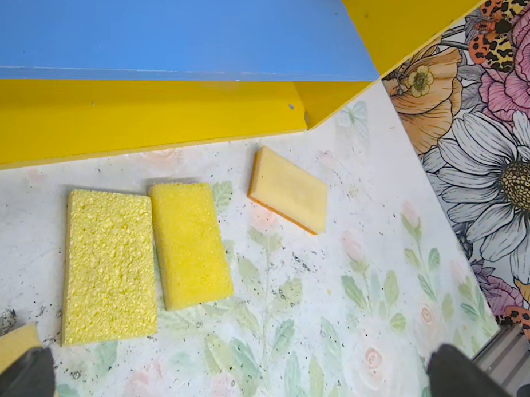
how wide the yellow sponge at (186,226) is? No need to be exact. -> 7 centimeters
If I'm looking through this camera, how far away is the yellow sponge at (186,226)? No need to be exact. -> 39 centimeters
